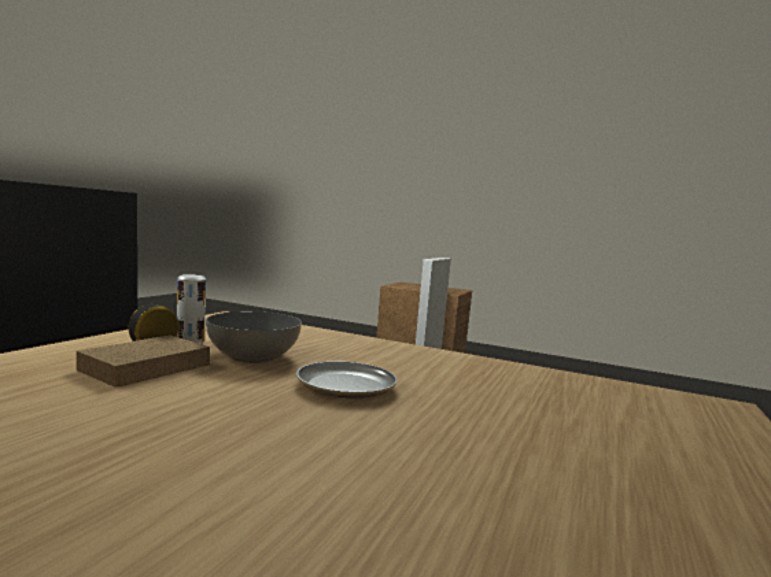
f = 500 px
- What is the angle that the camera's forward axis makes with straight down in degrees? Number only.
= 83
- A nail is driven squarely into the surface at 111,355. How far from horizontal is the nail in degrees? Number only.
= 89
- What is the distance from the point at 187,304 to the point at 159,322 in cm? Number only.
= 6.7
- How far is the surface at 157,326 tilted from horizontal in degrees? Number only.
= 90
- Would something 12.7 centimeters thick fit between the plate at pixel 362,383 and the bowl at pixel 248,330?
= no
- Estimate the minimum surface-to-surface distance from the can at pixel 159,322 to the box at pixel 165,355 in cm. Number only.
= 1.2
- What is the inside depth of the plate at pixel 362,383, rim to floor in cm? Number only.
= 1.6
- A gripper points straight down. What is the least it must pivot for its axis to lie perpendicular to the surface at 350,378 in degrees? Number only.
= 2
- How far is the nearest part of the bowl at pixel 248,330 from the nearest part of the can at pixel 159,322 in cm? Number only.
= 6.2
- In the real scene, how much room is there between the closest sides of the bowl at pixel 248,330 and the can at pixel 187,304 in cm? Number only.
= 4.0
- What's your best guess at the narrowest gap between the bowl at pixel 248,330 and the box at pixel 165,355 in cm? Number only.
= 1.5
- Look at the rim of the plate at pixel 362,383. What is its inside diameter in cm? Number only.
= 15.3
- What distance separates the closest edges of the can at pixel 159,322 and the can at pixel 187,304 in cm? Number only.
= 1.3
